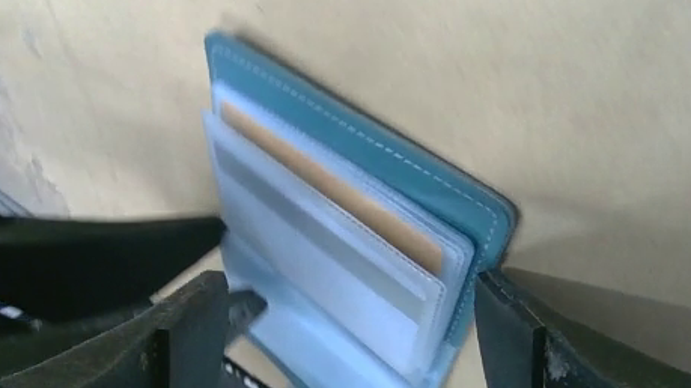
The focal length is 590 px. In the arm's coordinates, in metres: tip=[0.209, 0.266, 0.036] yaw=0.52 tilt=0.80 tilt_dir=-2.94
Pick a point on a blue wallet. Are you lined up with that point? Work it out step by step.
Blue wallet: at (363, 236)
Where the gripper would land if lowered straight down: (395, 249)
Offset right in the picture ≈ -0.012 m
Offset up in the picture ≈ -0.002 m
Picture right, in the arm's axes = (cos(yaw), sin(yaw)) = (cos(0.52), sin(0.52)) = (0.868, 0.497)
Picture up, in the arm's axes = (-sin(yaw), cos(yaw)) = (-0.497, 0.868)
Move = offset right * picture right + offset up * picture up = -0.012 * (0.868, 0.497) + (-0.002) * (-0.497, 0.868) = (-0.009, -0.008) m
Target = tip + move = (0.209, 0.266) + (-0.009, -0.008) = (0.200, 0.258) m
Distance to move = sqrt((-0.009)^2 + (-0.008)^2) = 0.012 m
Lined up (within 0.02 m)? 0.012 < 0.02, so yes
